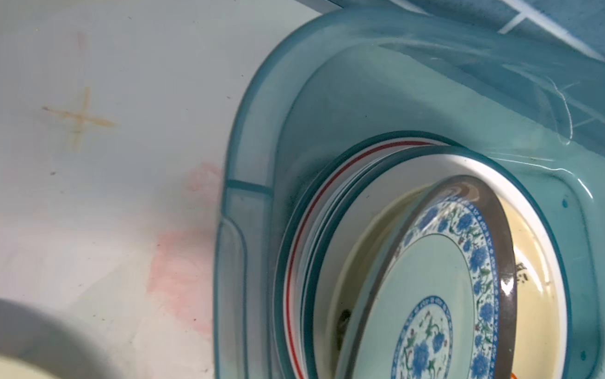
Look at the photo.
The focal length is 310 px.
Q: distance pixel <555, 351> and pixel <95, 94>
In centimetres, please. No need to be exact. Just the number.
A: 30
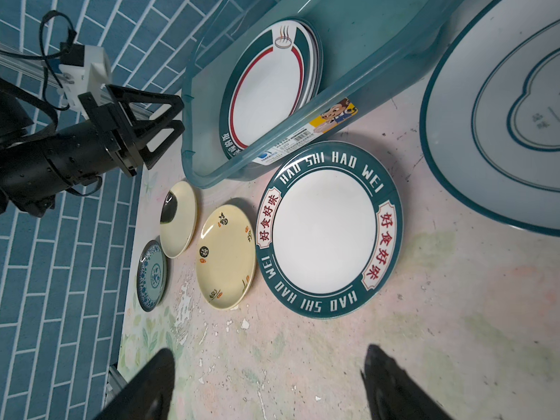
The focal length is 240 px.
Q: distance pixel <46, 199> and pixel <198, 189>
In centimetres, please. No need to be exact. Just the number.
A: 26
